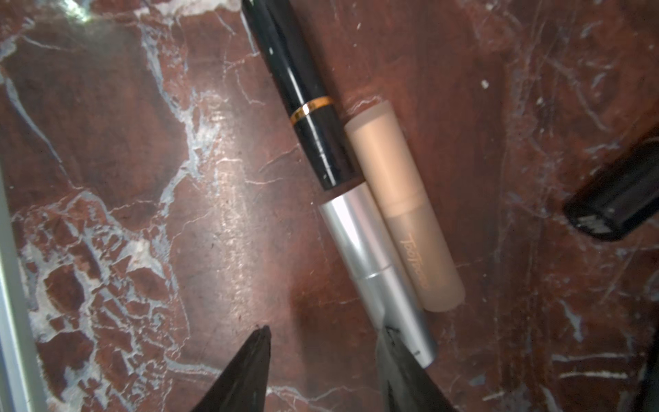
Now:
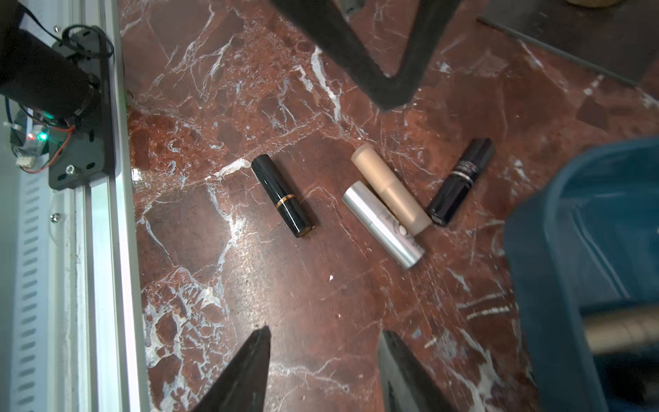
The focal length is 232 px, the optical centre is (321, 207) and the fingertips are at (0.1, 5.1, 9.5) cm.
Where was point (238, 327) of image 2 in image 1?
[192, 314]
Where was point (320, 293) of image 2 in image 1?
[340, 292]
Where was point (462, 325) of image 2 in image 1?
[549, 384]
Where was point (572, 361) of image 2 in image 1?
out of view
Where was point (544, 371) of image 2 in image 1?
out of view
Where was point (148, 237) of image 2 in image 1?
[14, 115]
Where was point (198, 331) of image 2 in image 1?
[122, 306]
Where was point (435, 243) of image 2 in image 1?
[557, 257]
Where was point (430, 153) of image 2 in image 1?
[618, 84]
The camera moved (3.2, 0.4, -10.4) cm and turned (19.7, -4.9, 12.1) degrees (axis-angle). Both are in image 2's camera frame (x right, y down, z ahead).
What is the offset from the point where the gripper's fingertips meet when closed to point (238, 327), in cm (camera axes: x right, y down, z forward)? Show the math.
In image 1: (192, 314)
Lens distortion: small
Corrected for the turn = (192, 314) rotated by (-19.7, 4.9, -12.1) degrees = (225, 458)
Parallax in y = 458 - 327 = 131 px
Pixels from centre = 458 - 207 = 251 px
Depth = (focal length · move down - pixels from centre · move ahead) / parallax = (232 · 0.4 - 251 · (-10.4)) / 131 = (92.8 - (-2610.4)) / 131 = 2703.2 / 131 = 20.6 cm
Right of the camera ≈ -7.4 cm
Down from the camera ≈ 9.9 cm
Offset = (right, down, depth) - fingertips = (-7.4, 9.9, 20.6) - (0.1, 5.1, 9.5) = (-7.5, 4.8, 11.1) cm
Between the fingers? no
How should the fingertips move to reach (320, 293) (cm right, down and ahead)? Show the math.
In image 1: (340, 292)
Lens distortion: small
Corrected for the turn = (340, 292) rotated by (-19.7, 4.9, -12.1) degrees = (398, 392)
Parallax in y = 392 - 293 = 99 px
Pixels from centre = 392 - 207 = 185 px
Depth = (focal length · move down - pixels from centre · move ahead) / parallax = (232 · 0.4 - 185 · (-10.4)) / 99 = (92.8 - (-1924)) / 99 = 2016.8 / 99 = 20.4 cm
Right of the camera ≈ -0.1 cm
Down from the camera ≈ 7.0 cm
Offset = (right, down, depth) - fingertips = (-0.1, 7.0, 20.4) - (0.1, 5.1, 9.5) = (-0.2, 1.9, 10.9) cm
Between the fingers? no
